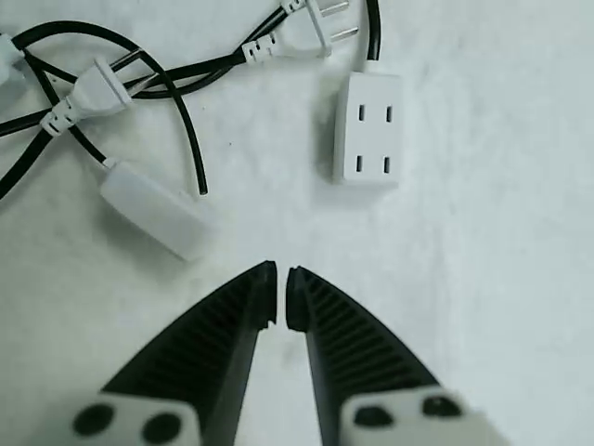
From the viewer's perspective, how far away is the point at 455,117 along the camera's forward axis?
0.202 metres

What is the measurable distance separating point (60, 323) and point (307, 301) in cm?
14.4

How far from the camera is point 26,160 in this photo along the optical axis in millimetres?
187

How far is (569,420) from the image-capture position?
20.5 centimetres

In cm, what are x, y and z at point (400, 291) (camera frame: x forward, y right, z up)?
(20.2, 4.6, -3.3)

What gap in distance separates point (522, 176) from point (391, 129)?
0.241 ft

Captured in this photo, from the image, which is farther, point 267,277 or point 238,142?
point 238,142

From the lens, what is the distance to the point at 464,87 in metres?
0.202

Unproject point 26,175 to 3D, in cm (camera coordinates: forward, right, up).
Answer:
(19.8, -13.2, 2.3)

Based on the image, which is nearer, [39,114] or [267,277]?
[267,277]

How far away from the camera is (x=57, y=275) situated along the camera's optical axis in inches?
7.82

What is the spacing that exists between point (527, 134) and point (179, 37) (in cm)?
17.2

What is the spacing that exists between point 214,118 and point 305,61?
5.1 cm

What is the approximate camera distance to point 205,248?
0.641 ft

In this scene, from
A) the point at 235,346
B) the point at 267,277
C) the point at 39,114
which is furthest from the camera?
the point at 39,114

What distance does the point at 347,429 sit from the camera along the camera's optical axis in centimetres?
7.1

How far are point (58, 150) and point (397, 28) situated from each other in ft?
0.561

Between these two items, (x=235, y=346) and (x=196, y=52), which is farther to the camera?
(x=196, y=52)

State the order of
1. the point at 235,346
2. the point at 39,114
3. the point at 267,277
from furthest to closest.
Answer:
the point at 39,114
the point at 267,277
the point at 235,346

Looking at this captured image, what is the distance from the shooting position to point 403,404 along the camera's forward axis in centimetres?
7.7

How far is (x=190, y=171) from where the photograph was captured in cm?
19.9

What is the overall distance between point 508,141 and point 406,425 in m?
0.170

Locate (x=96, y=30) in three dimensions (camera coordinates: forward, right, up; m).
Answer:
(0.192, -0.095, 0.088)
